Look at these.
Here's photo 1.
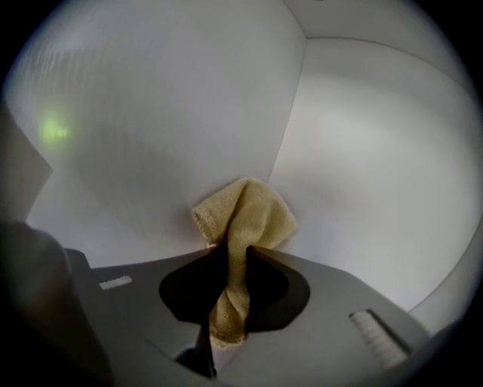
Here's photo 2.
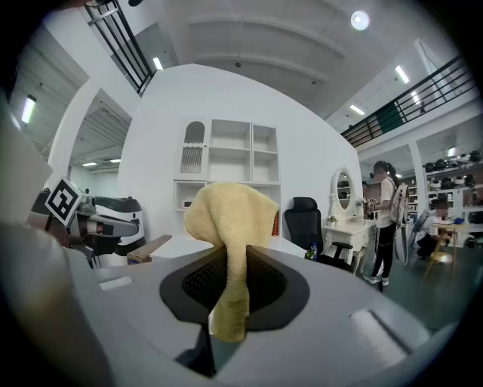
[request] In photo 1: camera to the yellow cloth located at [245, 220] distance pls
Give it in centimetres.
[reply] around 10.2 cm
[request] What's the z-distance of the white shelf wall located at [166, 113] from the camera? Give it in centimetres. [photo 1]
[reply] around 4.1 cm
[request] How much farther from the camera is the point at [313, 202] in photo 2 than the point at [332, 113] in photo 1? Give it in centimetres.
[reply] 118.4 cm
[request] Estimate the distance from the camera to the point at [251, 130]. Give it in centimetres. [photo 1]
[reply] around 8.3 cm
